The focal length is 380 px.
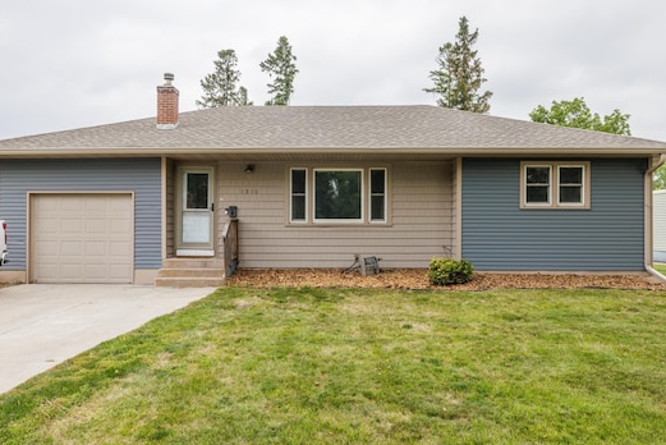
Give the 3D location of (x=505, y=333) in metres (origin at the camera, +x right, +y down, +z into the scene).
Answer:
(2.00, 1.28, 4.34)

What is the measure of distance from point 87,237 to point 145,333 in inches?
201

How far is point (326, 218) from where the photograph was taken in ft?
29.3

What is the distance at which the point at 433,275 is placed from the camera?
7469mm

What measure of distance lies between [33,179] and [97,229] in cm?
175

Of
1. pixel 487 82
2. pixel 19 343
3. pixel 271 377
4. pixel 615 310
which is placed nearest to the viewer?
pixel 271 377

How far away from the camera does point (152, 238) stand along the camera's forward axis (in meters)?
8.12

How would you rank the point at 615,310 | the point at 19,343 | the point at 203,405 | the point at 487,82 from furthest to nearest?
the point at 487,82 → the point at 615,310 → the point at 19,343 → the point at 203,405

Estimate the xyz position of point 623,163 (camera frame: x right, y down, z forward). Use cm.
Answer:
(629, -128, 820)

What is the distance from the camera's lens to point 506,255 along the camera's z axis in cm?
830

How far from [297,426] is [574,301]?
5.64 metres

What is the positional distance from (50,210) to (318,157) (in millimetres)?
6002

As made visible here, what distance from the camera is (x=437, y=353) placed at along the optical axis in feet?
11.9

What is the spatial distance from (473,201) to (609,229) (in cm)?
297

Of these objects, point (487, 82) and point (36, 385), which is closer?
point (36, 385)

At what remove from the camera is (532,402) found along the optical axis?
8.62ft

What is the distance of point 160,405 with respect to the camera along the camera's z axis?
2552mm

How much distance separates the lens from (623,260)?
8.19 metres

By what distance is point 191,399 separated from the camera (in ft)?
8.69

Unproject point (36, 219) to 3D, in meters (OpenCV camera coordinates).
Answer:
(-6.47, -0.06, 8.21)

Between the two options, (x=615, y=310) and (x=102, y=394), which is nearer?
(x=102, y=394)

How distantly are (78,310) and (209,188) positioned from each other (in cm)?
397

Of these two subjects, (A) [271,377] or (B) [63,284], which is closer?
(A) [271,377]
